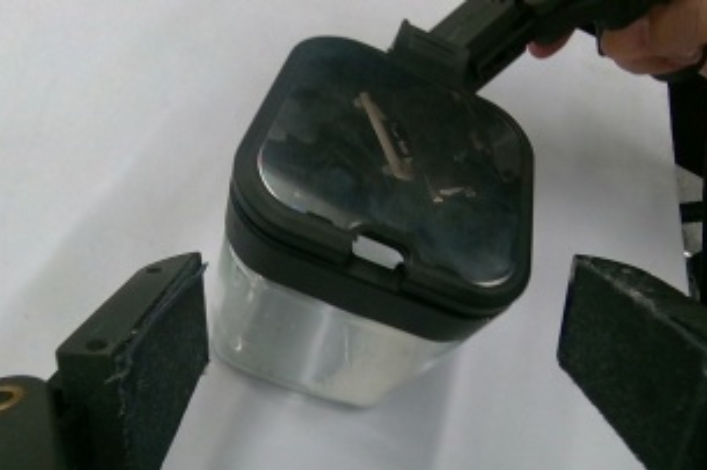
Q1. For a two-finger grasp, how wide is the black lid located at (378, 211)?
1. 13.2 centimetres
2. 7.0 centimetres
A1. 2.

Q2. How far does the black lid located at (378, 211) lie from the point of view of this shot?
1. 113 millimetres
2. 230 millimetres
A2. 1.

